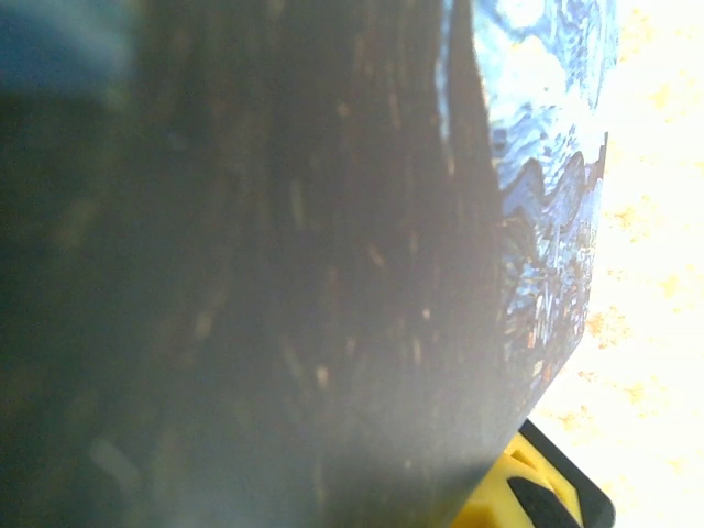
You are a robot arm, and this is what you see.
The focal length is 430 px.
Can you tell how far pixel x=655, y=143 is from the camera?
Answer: ~508 millimeters
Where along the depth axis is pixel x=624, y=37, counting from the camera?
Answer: ~517 millimeters
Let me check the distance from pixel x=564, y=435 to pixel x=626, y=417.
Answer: ~80 millimeters
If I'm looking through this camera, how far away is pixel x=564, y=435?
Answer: ~582 millimeters
